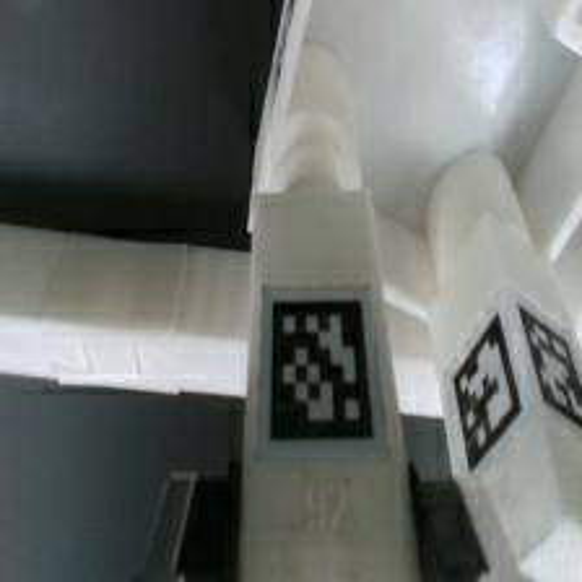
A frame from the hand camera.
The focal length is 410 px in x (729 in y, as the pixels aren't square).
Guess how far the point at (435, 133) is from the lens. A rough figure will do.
I'd say 16 cm.
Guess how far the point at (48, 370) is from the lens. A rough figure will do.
I'd say 17 cm.
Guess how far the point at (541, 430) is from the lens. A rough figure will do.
I'd say 10 cm.
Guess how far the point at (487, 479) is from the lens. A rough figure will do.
I'd say 11 cm.
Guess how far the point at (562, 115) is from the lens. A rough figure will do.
I'd say 15 cm.
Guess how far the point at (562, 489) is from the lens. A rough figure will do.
I'd say 10 cm.
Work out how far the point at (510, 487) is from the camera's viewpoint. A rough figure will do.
Roughly 11 cm.
